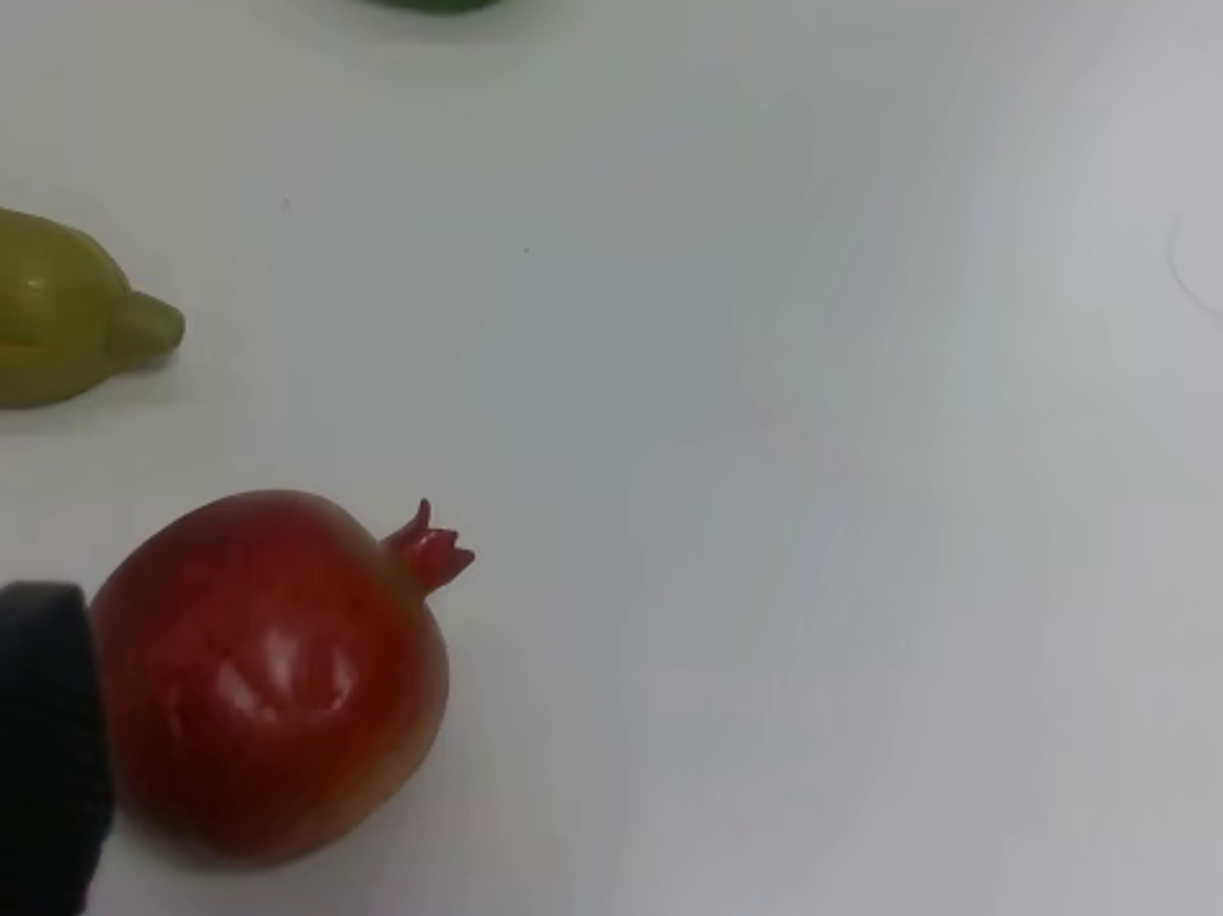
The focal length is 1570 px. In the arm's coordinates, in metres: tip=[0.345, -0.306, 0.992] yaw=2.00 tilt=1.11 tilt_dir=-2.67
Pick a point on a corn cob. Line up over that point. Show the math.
Corn cob: at (11, 298)
Spot straight below the gripper: below the picture
Error right in the picture: about -0.196 m
Error up in the picture: about 0.215 m
Picture right, in the arm's axes = (cos(yaw), sin(yaw)) = (cos(2.00), sin(2.00)) = (-0.416, 0.909)
Picture up, in the arm's axes = (-sin(yaw), cos(yaw)) = (-0.909, -0.416)
Move = error right * picture right + error up * picture up = -0.196 * (-0.416, 0.909) + 0.215 * (-0.909, -0.416) = (-0.114, -0.268) m
Target = tip + move = (0.345, -0.306) + (-0.114, -0.268) = (0.231, -0.574) m
Distance to move = sqrt((-0.114)^2 + (-0.268)^2) = 0.291 m
Lined up before moving (within 0.02 m)? 0.291 >= 0.02, so no
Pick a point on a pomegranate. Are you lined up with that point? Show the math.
Pomegranate: at (267, 672)
Spot straight below the gripper: below the picture
Error right in the picture: about -0.100 m
Error up in the picture: about 0.091 m
Picture right, in the arm's axes = (cos(yaw), sin(yaw)) = (cos(2.00), sin(2.00)) = (-0.416, 0.909)
Picture up, in the arm's axes = (-sin(yaw), cos(yaw)) = (-0.909, -0.416)
Move = error right * picture right + error up * picture up = -0.100 * (-0.416, 0.909) + 0.091 * (-0.909, -0.416) = (-0.041, -0.129) m
Target = tip + move = (0.345, -0.306) + (-0.041, -0.129) = (0.304, -0.435) m
Distance to move = sqrt((-0.041)^2 + (-0.129)^2) = 0.135 m
Lined up (within 0.02 m)? 0.135 >= 0.02, so no
